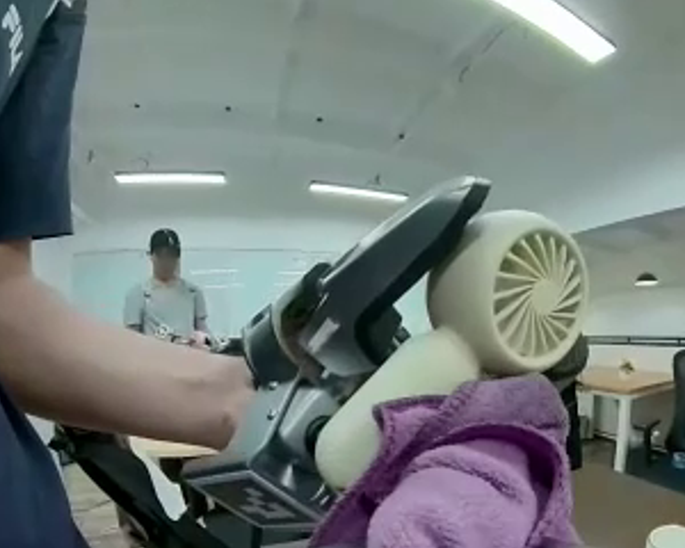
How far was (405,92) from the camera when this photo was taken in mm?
3714

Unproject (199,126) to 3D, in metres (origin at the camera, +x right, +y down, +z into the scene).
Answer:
(-1.730, -1.751, 4.277)

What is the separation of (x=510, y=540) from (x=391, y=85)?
13.678 feet

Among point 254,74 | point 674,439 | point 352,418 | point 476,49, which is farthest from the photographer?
point 254,74

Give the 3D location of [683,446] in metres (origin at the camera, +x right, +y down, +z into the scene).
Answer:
(1.626, 0.778, 0.973)

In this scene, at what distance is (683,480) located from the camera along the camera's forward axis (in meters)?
0.77

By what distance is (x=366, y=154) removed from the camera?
489.2 centimetres

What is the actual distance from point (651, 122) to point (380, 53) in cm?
254.5

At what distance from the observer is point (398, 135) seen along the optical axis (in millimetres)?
4453

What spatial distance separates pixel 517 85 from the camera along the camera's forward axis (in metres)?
3.27

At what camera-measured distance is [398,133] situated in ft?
14.37

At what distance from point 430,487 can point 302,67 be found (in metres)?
4.03

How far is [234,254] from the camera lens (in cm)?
522.8

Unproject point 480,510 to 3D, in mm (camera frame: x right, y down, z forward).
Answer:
(30, 56, 65)

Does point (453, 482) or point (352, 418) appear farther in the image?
point (352, 418)

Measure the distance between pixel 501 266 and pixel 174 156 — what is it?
5381mm

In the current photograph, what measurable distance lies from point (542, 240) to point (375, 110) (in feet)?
14.23

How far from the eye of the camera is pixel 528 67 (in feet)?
9.81

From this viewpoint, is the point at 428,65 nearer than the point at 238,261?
Yes

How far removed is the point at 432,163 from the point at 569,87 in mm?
2190

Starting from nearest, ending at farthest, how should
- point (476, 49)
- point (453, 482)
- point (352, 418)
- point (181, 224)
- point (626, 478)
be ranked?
point (453, 482)
point (352, 418)
point (626, 478)
point (476, 49)
point (181, 224)

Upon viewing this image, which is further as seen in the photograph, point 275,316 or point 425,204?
point 275,316

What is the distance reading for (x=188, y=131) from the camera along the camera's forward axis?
4.33 m
